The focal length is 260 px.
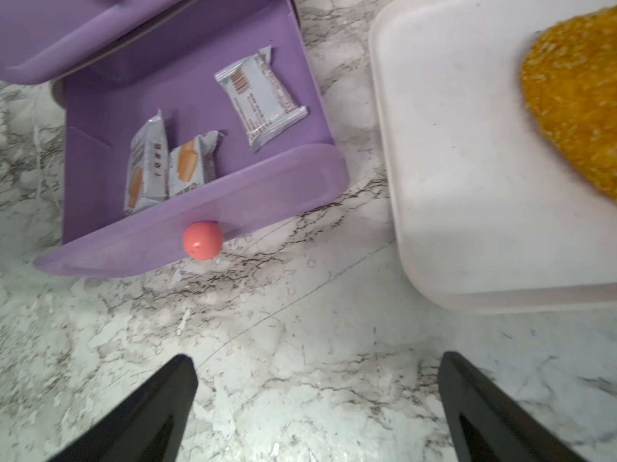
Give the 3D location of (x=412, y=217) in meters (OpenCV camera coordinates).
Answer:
(0.069, -0.009, 0.168)

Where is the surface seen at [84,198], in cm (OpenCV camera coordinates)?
(-17.1, -2.4, 20.2)

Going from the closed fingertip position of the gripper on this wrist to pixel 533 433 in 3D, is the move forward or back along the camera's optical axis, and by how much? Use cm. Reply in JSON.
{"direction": "back", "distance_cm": 3.5}

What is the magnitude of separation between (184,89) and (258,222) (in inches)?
5.79

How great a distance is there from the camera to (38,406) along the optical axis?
22.1cm

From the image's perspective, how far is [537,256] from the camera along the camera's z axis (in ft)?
0.48

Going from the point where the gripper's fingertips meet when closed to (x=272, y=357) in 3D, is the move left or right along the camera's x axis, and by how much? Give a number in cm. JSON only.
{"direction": "left", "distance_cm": 2.8}

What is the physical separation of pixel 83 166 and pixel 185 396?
8.04 inches

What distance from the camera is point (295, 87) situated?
21.7cm

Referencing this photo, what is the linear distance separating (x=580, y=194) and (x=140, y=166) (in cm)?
30.1

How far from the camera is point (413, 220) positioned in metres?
0.17

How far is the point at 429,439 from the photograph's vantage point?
0.14 meters

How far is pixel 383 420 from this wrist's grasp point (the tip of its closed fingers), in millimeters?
88

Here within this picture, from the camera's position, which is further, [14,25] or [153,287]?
[153,287]

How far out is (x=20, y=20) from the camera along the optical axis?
0.483 feet

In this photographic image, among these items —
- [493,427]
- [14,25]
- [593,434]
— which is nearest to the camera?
[493,427]

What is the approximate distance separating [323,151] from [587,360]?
6.68 inches

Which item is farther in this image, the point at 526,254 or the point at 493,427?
the point at 526,254

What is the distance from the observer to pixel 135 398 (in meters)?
0.08

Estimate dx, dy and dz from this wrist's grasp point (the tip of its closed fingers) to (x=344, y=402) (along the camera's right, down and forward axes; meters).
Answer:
(0.019, 0.050, 0.064)

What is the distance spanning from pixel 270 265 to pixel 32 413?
0.23 meters

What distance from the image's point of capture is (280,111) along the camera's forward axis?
8.01 inches

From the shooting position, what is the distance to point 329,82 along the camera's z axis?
217 millimetres

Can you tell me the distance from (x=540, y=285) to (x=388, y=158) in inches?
4.40

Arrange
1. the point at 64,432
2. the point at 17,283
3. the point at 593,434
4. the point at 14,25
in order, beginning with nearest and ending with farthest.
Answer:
the point at 593,434
the point at 14,25
the point at 64,432
the point at 17,283

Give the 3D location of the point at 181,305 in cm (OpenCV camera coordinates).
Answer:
(-10.0, 5.4, 20.8)

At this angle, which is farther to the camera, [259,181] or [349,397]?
[349,397]
